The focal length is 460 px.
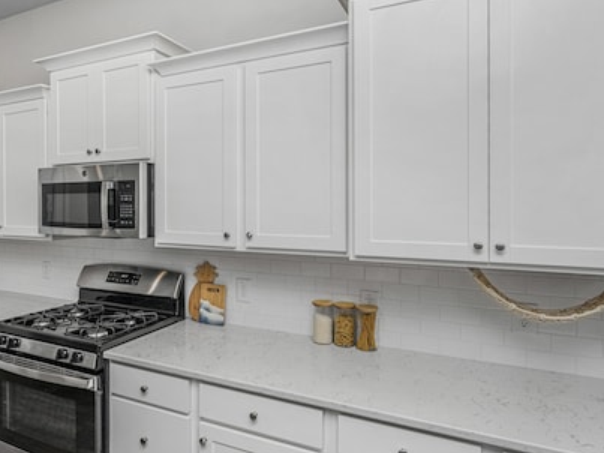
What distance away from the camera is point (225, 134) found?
2.10m

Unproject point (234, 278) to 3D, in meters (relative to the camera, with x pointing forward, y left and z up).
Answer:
(2.48, 0.38, -0.28)

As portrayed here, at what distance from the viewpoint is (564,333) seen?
1.96 metres

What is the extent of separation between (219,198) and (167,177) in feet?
1.07

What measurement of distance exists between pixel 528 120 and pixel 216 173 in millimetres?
1250

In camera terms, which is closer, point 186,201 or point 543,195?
point 543,195

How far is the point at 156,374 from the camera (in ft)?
6.11

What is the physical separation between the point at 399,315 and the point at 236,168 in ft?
3.31

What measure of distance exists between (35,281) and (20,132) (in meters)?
1.09

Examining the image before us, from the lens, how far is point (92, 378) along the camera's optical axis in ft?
6.27

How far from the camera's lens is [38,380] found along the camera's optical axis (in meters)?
2.01

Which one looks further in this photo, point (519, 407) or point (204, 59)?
point (204, 59)

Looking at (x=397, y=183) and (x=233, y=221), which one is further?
(x=233, y=221)

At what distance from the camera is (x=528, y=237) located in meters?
1.63

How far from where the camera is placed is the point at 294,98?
1974 millimetres

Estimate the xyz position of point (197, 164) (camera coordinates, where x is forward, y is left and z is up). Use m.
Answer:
(2.16, 0.52, 0.30)

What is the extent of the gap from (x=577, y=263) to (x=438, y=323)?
677 mm

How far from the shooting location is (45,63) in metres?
2.44

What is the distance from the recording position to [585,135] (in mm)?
1554

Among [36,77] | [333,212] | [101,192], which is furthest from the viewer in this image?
[36,77]

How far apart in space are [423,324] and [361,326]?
27 centimetres

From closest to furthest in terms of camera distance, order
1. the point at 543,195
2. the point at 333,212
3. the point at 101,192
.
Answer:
the point at 543,195, the point at 333,212, the point at 101,192

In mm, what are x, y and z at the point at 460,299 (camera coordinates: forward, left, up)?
(2083, -663, -311)
